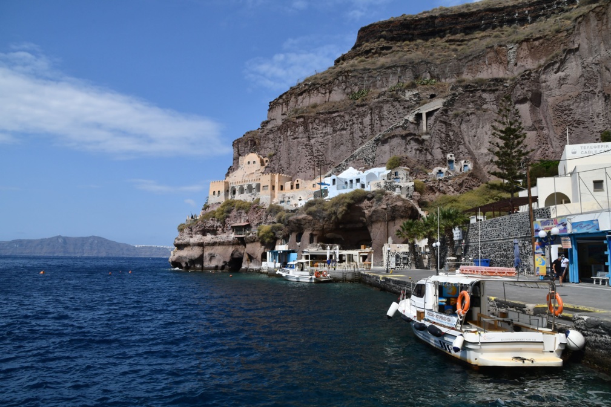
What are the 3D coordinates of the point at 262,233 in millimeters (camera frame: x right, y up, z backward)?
(-6537, -4603, -67062)

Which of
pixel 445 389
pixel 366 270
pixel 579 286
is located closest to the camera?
pixel 445 389

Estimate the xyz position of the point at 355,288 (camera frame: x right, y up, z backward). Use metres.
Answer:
(4.46, -7.61, -39.59)

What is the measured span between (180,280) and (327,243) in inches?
880

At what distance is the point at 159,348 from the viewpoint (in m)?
17.9

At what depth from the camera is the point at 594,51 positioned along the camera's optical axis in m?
55.3

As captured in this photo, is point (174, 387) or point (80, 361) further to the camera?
point (80, 361)

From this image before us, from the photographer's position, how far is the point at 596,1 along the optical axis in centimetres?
7219

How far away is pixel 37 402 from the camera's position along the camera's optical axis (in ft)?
39.7

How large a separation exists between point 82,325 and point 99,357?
8.13 m

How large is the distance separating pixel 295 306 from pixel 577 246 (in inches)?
672

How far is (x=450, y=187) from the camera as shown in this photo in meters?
57.8

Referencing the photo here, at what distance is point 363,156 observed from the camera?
7381 cm

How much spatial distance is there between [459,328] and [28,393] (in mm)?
13053

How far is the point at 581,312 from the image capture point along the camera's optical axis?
13500 mm

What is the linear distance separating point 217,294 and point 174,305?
19.9 feet

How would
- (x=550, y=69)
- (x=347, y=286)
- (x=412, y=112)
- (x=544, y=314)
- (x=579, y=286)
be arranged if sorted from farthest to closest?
1. (x=412, y=112)
2. (x=550, y=69)
3. (x=347, y=286)
4. (x=579, y=286)
5. (x=544, y=314)

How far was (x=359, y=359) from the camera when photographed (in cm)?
1517

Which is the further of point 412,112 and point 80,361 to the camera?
point 412,112

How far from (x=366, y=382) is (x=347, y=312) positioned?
40.0ft

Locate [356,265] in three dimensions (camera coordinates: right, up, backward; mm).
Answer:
(6097, -7317, -52250)

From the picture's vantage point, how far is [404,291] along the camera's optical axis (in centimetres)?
1981

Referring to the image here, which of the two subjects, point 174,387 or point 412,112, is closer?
point 174,387
